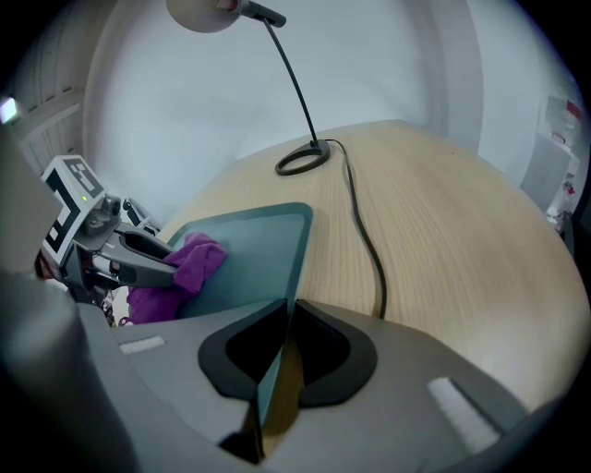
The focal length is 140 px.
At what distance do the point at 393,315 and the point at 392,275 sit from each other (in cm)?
3.1

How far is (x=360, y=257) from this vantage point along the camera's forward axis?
11.6cm

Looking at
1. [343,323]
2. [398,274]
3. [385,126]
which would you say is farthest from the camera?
[385,126]

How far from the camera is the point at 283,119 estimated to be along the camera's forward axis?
570 mm

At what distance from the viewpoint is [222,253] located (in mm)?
164

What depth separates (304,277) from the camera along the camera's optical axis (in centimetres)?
12.6

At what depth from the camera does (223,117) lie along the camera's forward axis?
0.592 meters

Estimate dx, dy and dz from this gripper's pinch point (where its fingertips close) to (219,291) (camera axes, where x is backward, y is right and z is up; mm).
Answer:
(-36, -81, -10)

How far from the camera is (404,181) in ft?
0.530

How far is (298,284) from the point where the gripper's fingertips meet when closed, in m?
0.023

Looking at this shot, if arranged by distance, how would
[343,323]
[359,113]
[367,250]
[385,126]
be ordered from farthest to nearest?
[359,113] → [385,126] → [367,250] → [343,323]

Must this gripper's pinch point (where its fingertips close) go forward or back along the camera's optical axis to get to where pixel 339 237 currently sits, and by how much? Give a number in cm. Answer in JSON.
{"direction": "forward", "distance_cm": 3.2}

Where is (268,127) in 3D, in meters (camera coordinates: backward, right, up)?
(-0.607, -0.141, 0.566)

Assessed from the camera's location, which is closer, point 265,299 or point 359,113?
point 265,299

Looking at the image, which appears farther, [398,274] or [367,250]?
[367,250]

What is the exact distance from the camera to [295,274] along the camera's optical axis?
13.3 cm

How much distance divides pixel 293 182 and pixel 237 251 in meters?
0.175

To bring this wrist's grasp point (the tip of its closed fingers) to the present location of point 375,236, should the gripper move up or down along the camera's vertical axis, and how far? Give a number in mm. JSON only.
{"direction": "up", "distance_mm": 52}

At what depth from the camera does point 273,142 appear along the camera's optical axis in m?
0.661

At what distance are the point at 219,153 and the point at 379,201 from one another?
3.183 ft

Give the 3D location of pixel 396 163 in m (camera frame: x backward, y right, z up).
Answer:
(-0.199, 0.180, 0.130)

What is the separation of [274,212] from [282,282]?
103 mm

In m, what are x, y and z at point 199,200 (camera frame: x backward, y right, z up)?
(-0.470, -0.375, 0.141)

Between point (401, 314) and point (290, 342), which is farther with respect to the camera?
point (290, 342)

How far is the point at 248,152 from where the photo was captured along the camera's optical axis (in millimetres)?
723

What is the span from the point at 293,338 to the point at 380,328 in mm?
73

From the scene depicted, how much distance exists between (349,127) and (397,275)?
66.0cm
